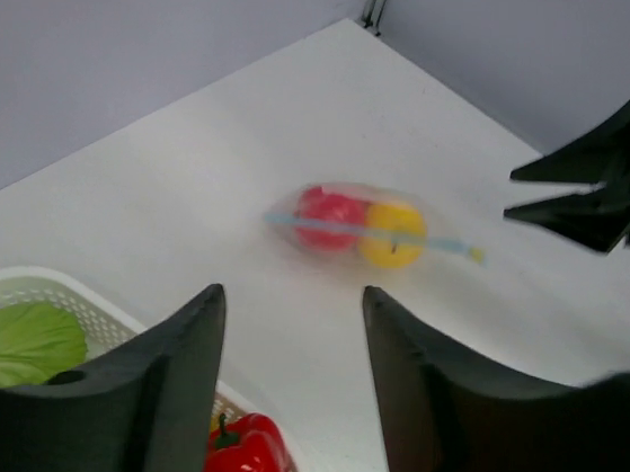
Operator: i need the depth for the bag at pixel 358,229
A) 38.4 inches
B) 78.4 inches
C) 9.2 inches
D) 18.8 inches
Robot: D
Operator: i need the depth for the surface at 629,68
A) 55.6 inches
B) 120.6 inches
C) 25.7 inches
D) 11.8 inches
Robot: C
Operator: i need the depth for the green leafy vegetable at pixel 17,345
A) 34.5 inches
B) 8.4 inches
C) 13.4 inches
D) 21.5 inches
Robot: C
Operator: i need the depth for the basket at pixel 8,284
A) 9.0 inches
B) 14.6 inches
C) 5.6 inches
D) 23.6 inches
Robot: B
